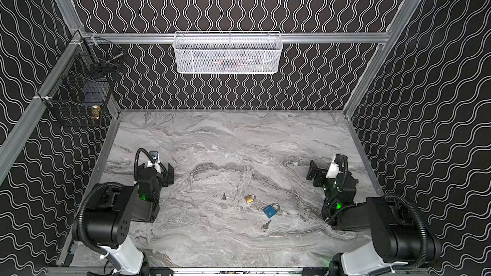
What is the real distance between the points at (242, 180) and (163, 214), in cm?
33.0
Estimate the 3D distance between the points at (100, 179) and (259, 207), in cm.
65.2
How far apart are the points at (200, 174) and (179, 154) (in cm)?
13.7
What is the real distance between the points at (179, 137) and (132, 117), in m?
0.278
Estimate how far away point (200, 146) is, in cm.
108.9
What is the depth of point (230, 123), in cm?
117.2
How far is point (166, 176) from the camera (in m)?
0.835
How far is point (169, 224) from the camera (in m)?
0.874
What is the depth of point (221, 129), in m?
1.154
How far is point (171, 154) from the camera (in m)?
1.063
